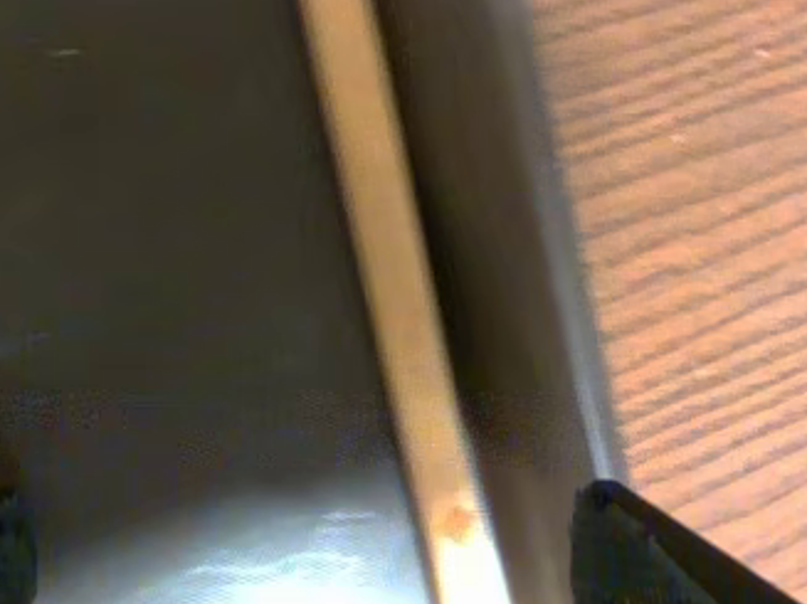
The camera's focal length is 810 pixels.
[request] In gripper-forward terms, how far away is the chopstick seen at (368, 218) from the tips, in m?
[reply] 0.027
